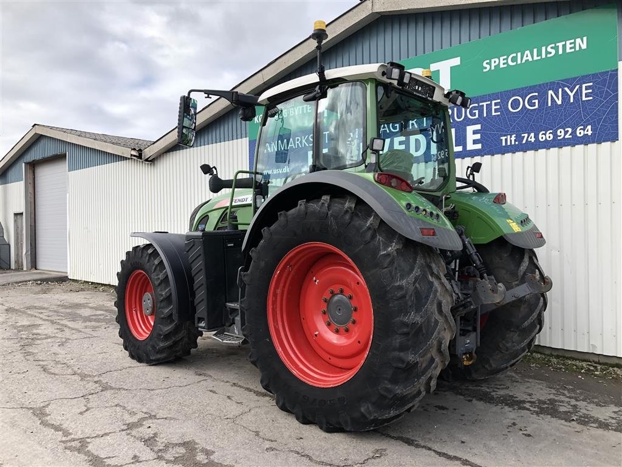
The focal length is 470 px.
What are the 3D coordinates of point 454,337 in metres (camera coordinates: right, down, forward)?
(1.06, 0.77, 3.45)

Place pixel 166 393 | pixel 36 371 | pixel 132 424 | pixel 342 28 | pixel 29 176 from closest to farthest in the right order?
pixel 132 424
pixel 166 393
pixel 36 371
pixel 342 28
pixel 29 176

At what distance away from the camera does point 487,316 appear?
4113 millimetres

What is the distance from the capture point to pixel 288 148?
420 centimetres

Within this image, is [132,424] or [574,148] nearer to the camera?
[132,424]

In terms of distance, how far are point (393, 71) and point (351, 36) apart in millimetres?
4482

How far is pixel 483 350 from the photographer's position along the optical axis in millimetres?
4105

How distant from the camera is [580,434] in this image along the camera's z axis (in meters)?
3.33

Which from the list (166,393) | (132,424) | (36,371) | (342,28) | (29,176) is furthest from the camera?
(29,176)

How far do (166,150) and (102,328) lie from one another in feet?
16.8

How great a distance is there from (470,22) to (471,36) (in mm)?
180

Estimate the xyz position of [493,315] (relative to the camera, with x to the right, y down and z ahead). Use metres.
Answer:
(1.59, 0.72, 4.08)

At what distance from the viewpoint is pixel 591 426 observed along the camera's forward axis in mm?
3490

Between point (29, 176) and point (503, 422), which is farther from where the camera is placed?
point (29, 176)

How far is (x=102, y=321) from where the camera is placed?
7.74 meters

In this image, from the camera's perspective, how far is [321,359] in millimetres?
3555

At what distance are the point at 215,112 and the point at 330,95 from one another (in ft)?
20.8

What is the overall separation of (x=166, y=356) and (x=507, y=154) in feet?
15.2

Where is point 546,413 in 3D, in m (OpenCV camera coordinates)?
(1.87, 1.43, 3.73)

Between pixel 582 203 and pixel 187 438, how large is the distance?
15.3 feet

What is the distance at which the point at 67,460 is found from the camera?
9.63 ft

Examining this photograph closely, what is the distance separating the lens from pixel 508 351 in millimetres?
3963

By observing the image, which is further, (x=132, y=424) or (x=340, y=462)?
(x=132, y=424)
